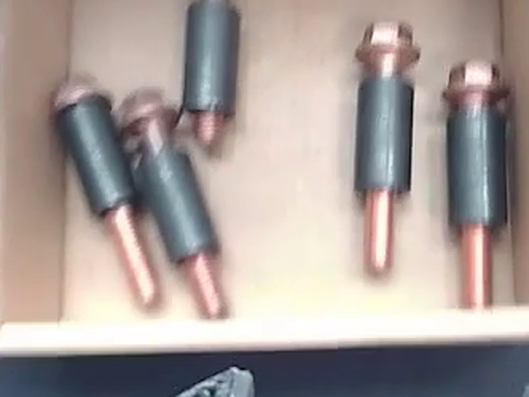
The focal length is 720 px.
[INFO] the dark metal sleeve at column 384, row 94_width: 1.8 cm
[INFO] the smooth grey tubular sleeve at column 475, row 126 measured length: 3.8 cm
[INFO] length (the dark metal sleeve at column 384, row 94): 3.6 cm
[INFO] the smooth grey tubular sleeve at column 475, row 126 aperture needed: 1.8 cm
